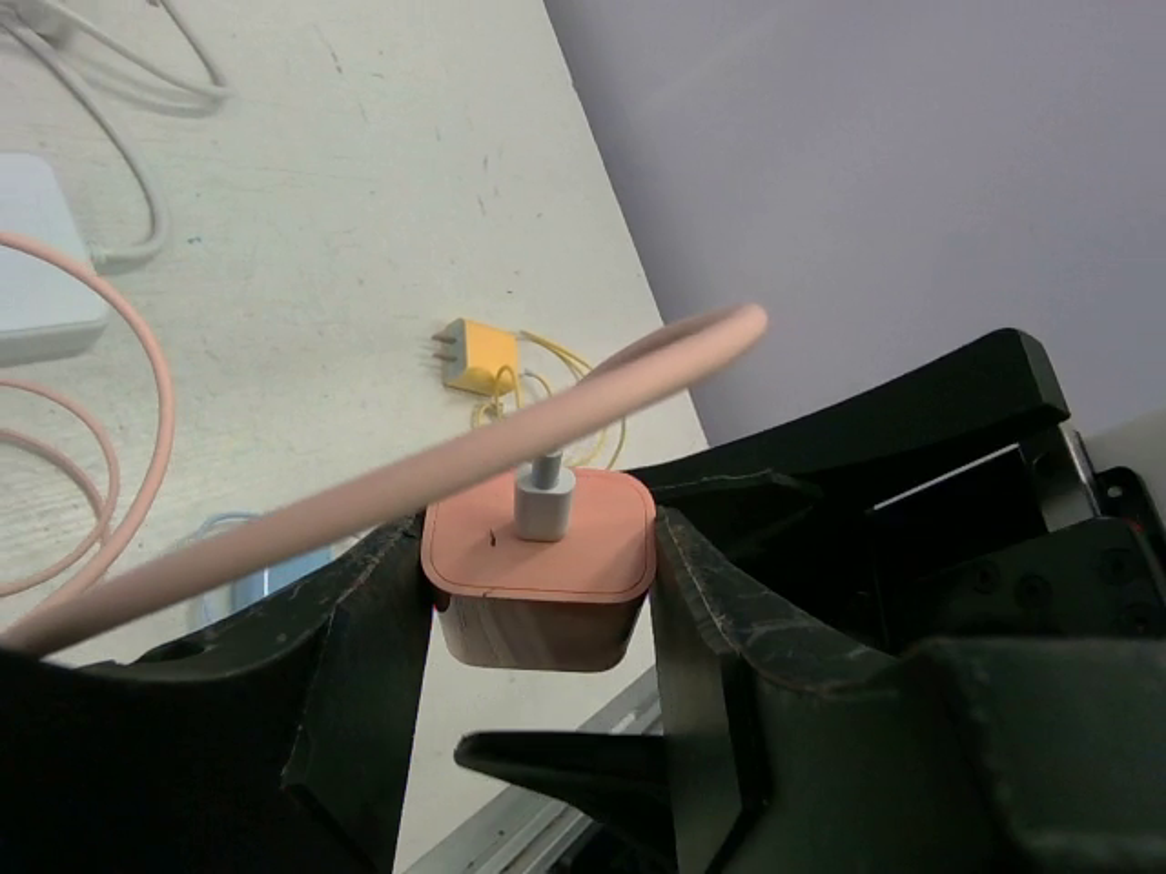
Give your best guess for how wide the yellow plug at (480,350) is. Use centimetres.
5.0 centimetres, roughly.
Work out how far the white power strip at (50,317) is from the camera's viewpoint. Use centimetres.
It's 28.3 centimetres away.
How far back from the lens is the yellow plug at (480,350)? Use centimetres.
It's 45.7 centimetres away.
